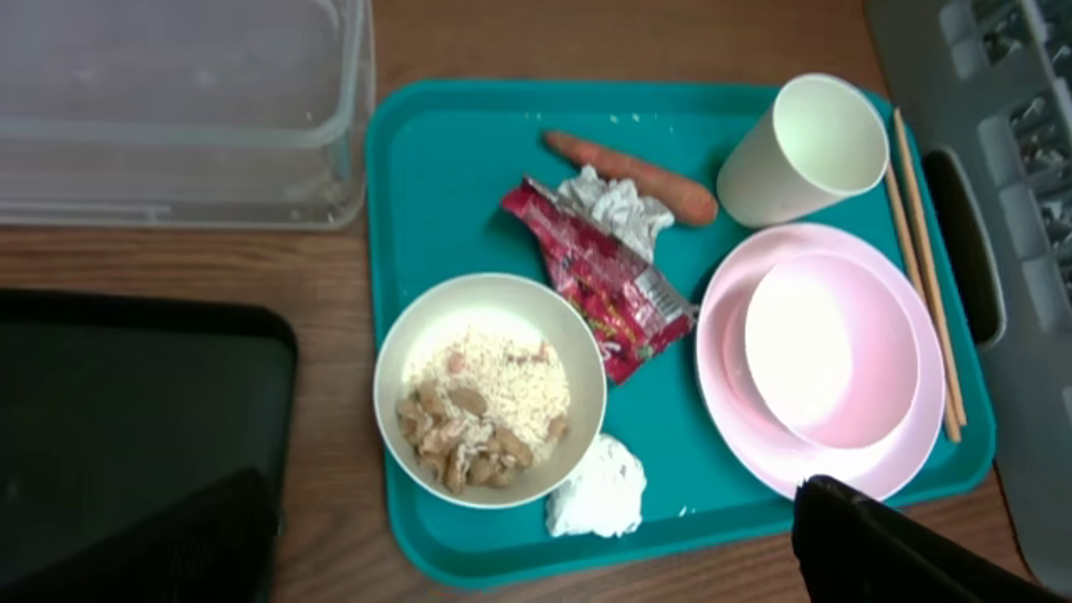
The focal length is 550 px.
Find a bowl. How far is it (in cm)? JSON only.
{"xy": [505, 300], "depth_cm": 30.6}
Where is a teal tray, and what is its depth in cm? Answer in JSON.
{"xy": [453, 144], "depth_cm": 35.6}
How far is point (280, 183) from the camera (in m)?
0.289
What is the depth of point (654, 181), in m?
0.351
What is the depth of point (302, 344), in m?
0.313
